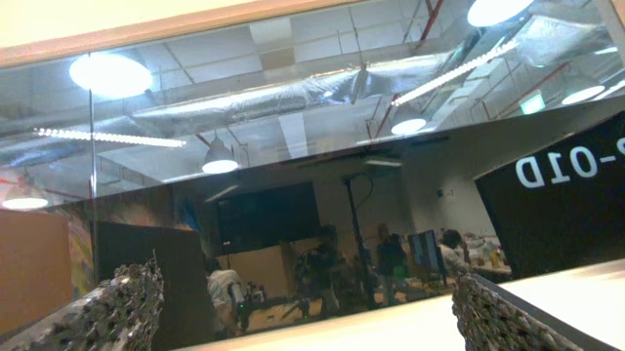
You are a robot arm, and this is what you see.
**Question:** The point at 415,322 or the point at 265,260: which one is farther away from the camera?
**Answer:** The point at 265,260.

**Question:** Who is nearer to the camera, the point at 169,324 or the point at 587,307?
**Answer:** The point at 587,307.

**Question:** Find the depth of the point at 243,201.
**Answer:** Approx. 0.945 m.

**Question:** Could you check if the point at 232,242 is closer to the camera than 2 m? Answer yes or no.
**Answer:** Yes.

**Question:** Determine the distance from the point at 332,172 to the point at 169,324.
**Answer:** Approx. 0.614 m.

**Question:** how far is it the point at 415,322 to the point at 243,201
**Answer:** Approx. 0.561 m.

